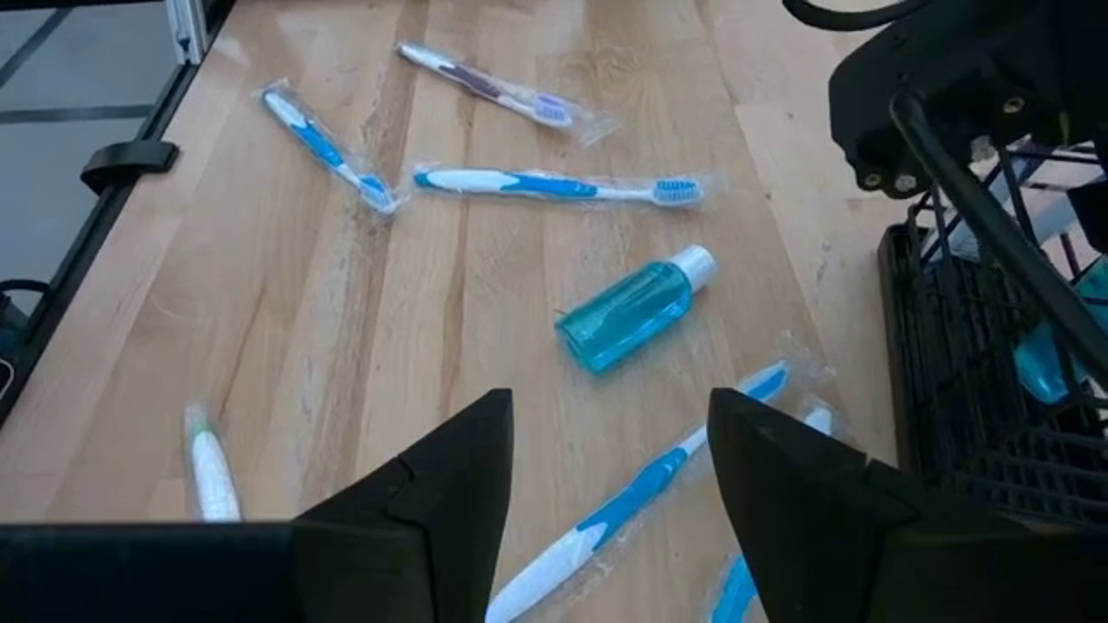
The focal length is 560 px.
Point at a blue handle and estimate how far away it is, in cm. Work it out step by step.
Pixel: (651, 481)
Endpoints: (604, 523), (682, 449)
Span in the image = sqrt((682 - 604)^2 + (523 - 449)^2) = 108 px
Real span ≈ 4.8 cm
Depth = focal length * real span / span in the image = 560 * 4.8 / 108 = 24.9 cm
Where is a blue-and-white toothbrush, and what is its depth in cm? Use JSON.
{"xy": [289, 111], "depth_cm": 40.3}
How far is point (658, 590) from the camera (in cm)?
22.5
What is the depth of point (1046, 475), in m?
0.230
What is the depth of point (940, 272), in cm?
27.7
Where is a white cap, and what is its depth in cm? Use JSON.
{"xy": [695, 260], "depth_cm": 29.4}
